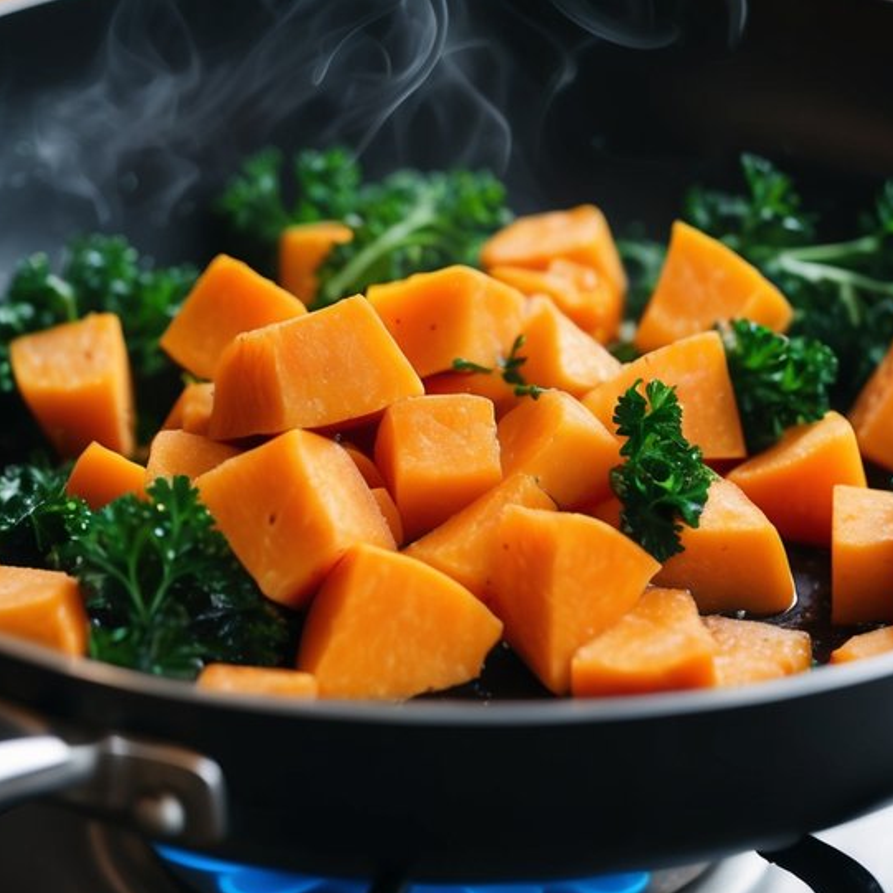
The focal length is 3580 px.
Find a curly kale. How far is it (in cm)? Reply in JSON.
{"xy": [114, 563], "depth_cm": 64.6}
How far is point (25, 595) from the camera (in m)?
0.65
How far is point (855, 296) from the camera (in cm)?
77.6
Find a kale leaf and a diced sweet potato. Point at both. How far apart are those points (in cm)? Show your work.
Kale leaf: pixel (850, 268), depth: about 78.8 cm
Diced sweet potato: pixel (311, 372), depth: about 69.0 cm
Offset in the image plane: about 11.5 cm
Depth offset = 78.8 - 69.0 = 9.8 cm
Distance = sqrt(offset in the image plane^2 + depth offset^2) = sqrt(11.5^2 + 9.8^2) = 15.1 cm
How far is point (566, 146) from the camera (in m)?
0.85
